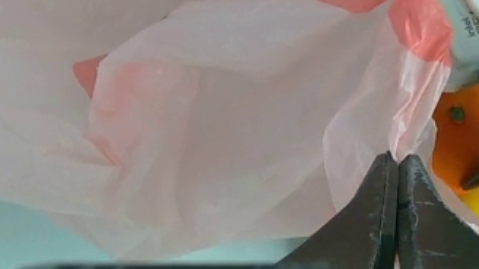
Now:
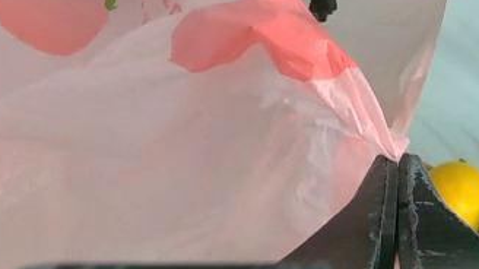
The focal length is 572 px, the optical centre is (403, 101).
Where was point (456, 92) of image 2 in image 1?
out of view
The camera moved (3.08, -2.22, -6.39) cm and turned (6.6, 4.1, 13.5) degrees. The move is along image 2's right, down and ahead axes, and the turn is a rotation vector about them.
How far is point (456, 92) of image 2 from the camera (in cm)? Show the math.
In image 1: out of view, so can't triangulate
Depth ≈ 56.9 cm
